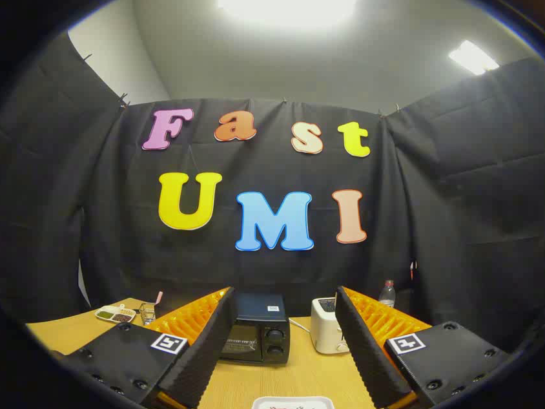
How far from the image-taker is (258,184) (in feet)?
3.155

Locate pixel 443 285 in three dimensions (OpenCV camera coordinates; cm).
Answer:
(71.5, 40.5, 58.3)

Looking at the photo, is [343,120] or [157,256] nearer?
[157,256]

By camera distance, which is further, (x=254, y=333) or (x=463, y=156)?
(x=463, y=156)

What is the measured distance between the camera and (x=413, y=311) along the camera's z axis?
0.687 metres

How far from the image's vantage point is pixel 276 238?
0.900 metres

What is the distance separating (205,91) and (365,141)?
5.389ft

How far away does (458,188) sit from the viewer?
632 millimetres

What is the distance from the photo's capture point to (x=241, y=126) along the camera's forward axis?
3.415ft

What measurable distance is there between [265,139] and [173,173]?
509 millimetres

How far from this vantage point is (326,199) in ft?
3.191

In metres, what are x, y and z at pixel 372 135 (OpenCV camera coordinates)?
(0.602, -0.490, 1.104)

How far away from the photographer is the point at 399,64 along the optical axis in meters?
1.139

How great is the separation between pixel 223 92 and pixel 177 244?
1710 mm

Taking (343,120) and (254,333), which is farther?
(343,120)

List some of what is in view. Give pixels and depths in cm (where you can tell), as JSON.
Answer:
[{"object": "toaster oven", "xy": [259, 335], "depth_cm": 37.7}, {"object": "wooden table", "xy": [65, 333]}, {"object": "white tray", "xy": [325, 406]}, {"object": "white toaster", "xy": [327, 335], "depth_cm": 41.2}]

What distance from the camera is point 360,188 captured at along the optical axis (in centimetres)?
100.4

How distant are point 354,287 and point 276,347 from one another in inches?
26.00
